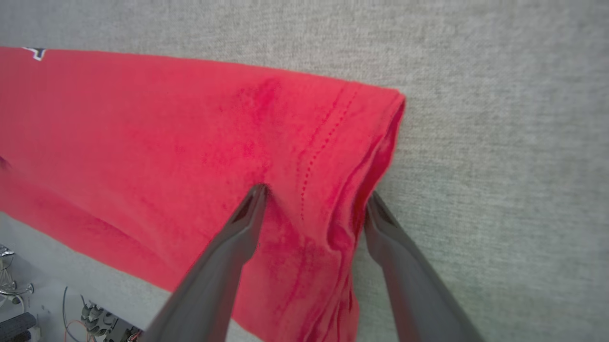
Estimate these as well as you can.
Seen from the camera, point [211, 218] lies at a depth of 12.2 centimetres.
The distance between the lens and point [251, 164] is 11.0 centimetres.
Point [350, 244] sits 9.6 centimetres from the camera.
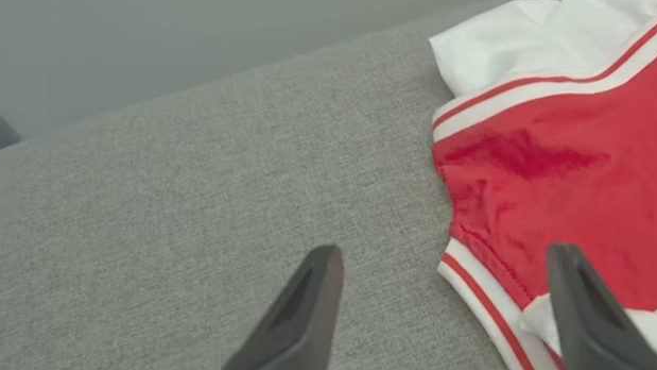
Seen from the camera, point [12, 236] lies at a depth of 27.3 centimetres.
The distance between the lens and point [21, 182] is 30.3 centimetres.
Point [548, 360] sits 16.7 centimetres from the camera.
